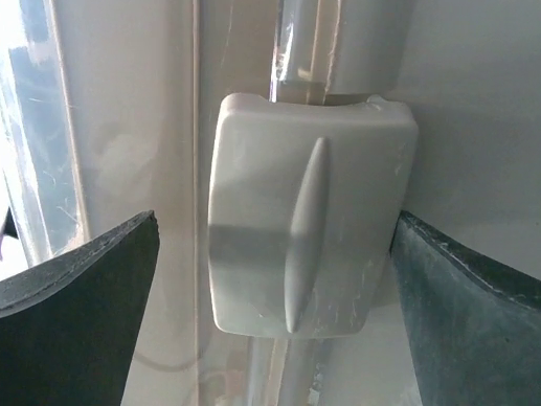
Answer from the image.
The latch has a width of 54mm.
The latch is at a depth of 127mm.
